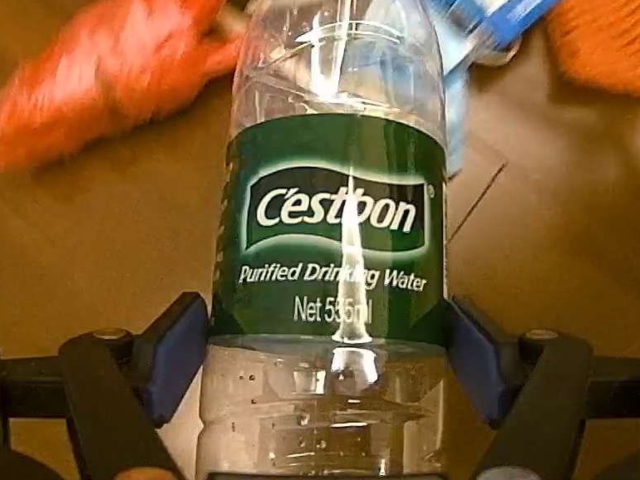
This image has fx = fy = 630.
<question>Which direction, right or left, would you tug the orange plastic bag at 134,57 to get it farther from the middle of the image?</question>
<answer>left</answer>
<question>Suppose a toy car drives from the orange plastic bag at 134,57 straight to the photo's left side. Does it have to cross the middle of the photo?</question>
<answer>no</answer>
